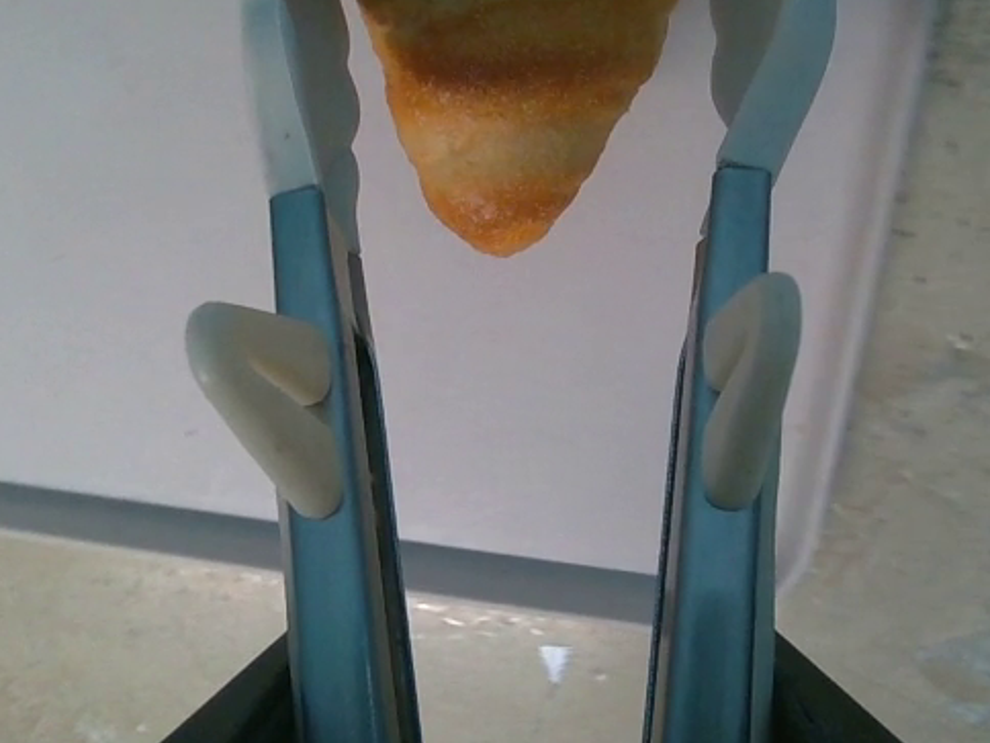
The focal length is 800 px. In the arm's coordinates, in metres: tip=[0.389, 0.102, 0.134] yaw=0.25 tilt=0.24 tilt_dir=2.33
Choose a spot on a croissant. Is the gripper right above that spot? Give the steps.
Croissant: at (518, 13)
Going straight down, the gripper lands at: (584, 385)
Error right in the picture ≈ -0.006 m
Error up in the picture ≈ 0.078 m
Picture right, in the arm's axes = (cos(yaw), sin(yaw)) = (cos(0.25), sin(0.25)) = (0.969, 0.247)
Picture up, in the arm's axes = (-sin(yaw), cos(yaw)) = (-0.247, 0.969)
Move = error right * picture right + error up * picture up = -0.006 * (0.969, 0.247) + 0.078 * (-0.247, 0.969) = (-0.025, 0.074) m
Goal = tip + move = (0.389, 0.102) + (-0.025, 0.074) = (0.364, 0.176) m
Length of the move = sqrt((-0.025)^2 + 0.074^2) = 0.078 m
Lined up (within 0.02 m)? 0.078 >= 0.02, so no
